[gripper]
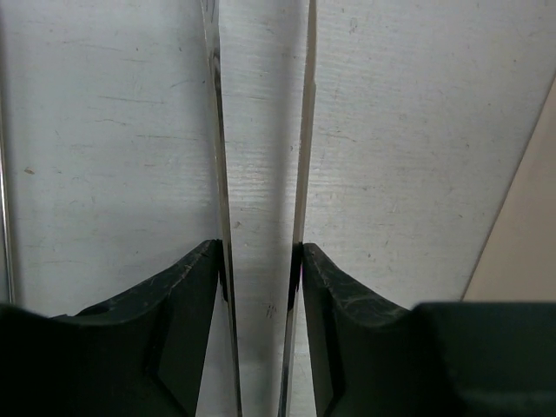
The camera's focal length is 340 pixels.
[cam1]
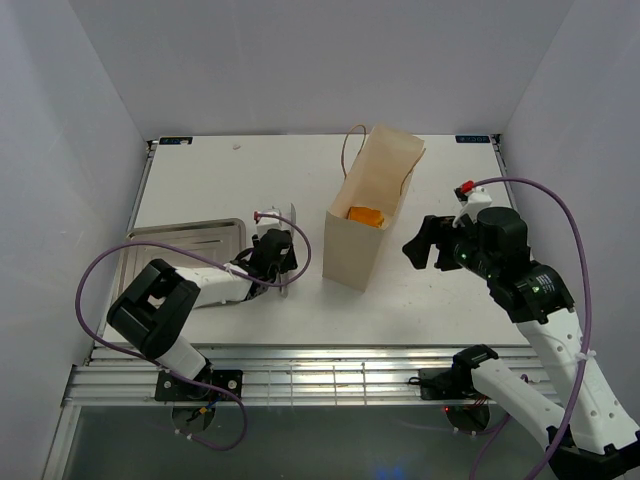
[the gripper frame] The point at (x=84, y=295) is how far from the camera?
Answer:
The point at (x=84, y=295) sits about 15.3 cm away.
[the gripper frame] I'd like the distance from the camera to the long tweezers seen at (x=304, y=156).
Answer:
It's 17.1 cm away.
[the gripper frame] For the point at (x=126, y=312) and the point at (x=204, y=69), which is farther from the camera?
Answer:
It's the point at (x=204, y=69).
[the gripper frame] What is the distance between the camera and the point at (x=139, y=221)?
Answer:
It's 15.7 cm away.
